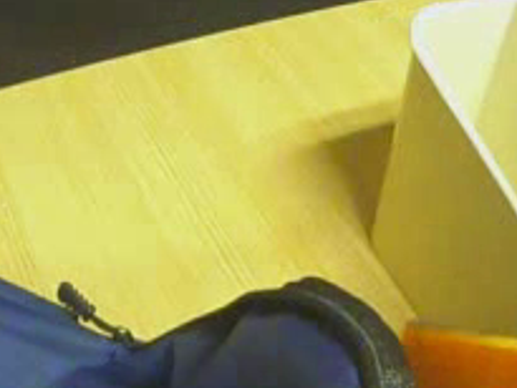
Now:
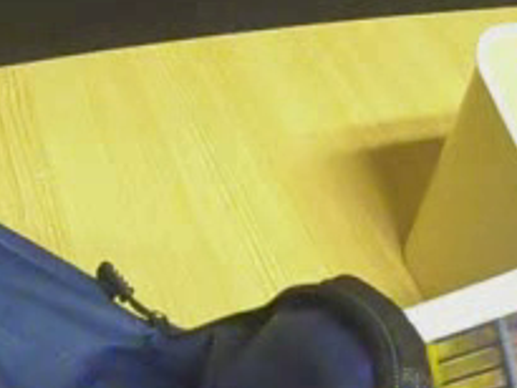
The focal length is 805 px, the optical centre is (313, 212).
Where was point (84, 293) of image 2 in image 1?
[47, 317]
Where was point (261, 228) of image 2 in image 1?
[226, 232]
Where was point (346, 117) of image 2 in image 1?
[302, 112]
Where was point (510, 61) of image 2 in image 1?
[448, 40]
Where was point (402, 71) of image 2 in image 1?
[353, 60]
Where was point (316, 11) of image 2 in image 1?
[257, 11]
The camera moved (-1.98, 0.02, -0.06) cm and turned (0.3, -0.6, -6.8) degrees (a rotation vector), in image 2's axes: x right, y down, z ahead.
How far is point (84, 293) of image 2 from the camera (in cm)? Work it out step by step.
Match in image 1: (47, 317)
Lens distortion: too large to triangulate
Depth by eye ≈ 38.7 cm
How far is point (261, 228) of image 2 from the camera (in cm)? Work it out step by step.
Match in image 1: (226, 232)
Lens distortion: small
Corrected for the turn = (226, 232) rotated by (-0.3, 0.6, 6.8) degrees = (232, 226)
Shift in x = 232 - 261 = -29 px
Pixels from centre = 232 - 313 = -81 px
Depth = (focal length * move right - pixels from centre * move ahead) / shift = (805 * (-1.98) - (-81) * (-0.06)) / (-29) = (-1593.9 - 4.86) / (-29) = -1598.76 / (-29) = 55.1 cm
